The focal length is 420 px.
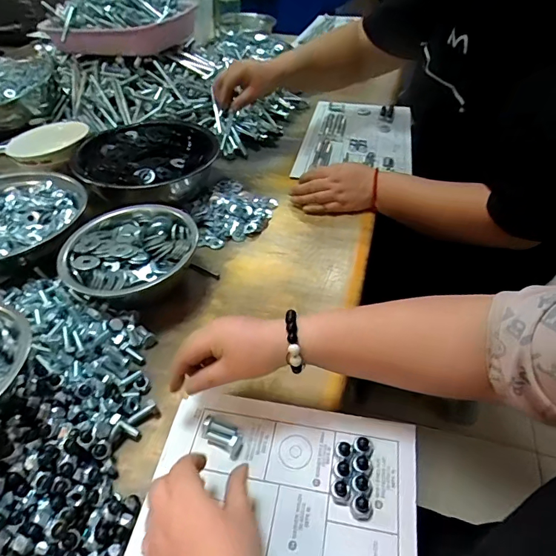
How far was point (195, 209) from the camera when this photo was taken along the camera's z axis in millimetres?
709

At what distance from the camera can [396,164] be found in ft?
2.833

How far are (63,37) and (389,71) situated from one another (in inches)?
28.07

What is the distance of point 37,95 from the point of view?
3.024 feet

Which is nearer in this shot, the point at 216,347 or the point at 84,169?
the point at 216,347

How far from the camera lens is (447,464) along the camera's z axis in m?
1.119

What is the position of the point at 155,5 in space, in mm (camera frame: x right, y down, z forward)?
(-269, -598, 930)

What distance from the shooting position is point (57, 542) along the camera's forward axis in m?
0.337

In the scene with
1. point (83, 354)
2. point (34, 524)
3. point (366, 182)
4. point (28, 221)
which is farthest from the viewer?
point (366, 182)

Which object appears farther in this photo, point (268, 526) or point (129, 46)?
point (129, 46)

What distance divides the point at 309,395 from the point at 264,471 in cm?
10.7

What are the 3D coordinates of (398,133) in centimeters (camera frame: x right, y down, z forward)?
(26.7, -32.0, 94.1)

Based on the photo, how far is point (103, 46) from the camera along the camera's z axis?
0.936m

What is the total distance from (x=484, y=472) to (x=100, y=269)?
107.7 cm

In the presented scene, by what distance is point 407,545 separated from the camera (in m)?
0.333

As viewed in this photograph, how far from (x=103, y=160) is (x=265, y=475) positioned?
58.1cm

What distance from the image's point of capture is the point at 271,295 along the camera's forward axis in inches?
22.68

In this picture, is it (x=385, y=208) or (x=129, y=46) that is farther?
(x=129, y=46)

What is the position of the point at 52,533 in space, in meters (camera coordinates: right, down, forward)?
(-0.176, 0.199, 0.331)

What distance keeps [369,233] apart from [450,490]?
0.804m

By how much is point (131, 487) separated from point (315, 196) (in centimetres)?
50.2

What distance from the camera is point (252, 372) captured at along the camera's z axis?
14.60 inches

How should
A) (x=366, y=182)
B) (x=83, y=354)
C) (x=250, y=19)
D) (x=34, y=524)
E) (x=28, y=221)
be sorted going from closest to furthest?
(x=34, y=524) < (x=83, y=354) < (x=28, y=221) < (x=366, y=182) < (x=250, y=19)
